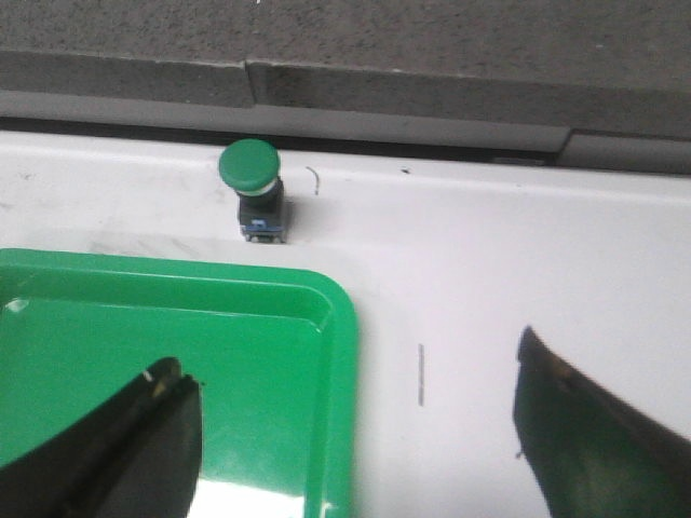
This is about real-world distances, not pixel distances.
The spot at pixel (365,414) and the spot at pixel (495,404) sit about 79 mm from each other.
The distance of the spot at pixel (478,334) from the spot at pixel (570,99) is about 159 mm.
In camera coordinates, the spot at pixel (527,329) has a depth of 348 mm.
The picture puts the spot at pixel (495,404) at a depth of 326 mm.
The camera sees the spot at pixel (365,414) at a depth of 324 mm.
Seen from the camera, the spot at pixel (478,334) lies at a depth of 348 mm.
The z-distance from the camera to the spot at pixel (436,467) is 310 mm.
The straight-line distance between the spot at pixel (527,329) and the spot at pixel (436,467) is 106 mm.
